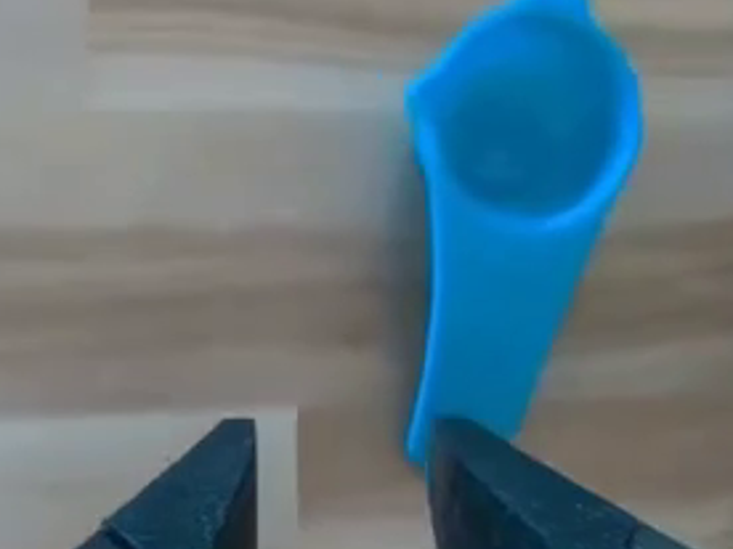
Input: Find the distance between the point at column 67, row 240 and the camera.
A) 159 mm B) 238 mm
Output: B
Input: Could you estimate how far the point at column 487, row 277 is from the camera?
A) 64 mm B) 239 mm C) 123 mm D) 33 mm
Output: B
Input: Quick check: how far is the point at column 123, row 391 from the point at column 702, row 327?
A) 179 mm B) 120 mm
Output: A
